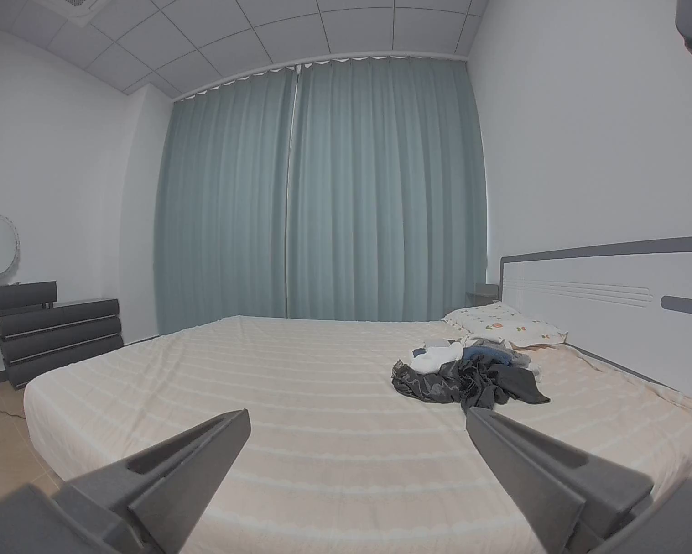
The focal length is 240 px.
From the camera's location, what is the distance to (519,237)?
1277mm

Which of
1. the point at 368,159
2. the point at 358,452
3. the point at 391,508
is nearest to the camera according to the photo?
the point at 391,508

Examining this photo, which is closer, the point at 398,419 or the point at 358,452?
the point at 358,452

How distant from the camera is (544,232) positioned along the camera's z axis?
1020 millimetres

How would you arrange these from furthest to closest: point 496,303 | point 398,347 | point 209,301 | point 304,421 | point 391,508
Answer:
point 209,301 > point 496,303 > point 398,347 > point 304,421 > point 391,508

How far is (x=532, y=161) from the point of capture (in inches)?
42.50

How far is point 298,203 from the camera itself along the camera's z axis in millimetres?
1995

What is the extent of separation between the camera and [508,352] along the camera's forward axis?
0.641 metres

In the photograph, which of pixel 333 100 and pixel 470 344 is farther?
pixel 333 100

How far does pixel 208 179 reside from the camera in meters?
2.116

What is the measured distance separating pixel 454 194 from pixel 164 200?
9.572 ft

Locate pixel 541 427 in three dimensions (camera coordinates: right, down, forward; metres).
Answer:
(0.422, 0.316, 0.351)

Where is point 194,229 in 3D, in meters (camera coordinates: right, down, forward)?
(-1.523, -0.494, 2.148)

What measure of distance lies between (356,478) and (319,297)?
171.1 centimetres

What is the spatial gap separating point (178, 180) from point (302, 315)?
1999 mm

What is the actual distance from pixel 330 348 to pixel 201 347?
1.913 ft

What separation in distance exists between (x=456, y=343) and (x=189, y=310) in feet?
8.154

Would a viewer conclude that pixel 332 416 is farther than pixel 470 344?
No

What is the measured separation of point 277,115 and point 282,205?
0.934 m

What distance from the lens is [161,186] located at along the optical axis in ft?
7.225

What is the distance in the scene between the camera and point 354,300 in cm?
194.3

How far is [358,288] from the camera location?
6.357ft

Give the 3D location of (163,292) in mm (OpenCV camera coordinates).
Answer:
(-2008, 131, 2226)
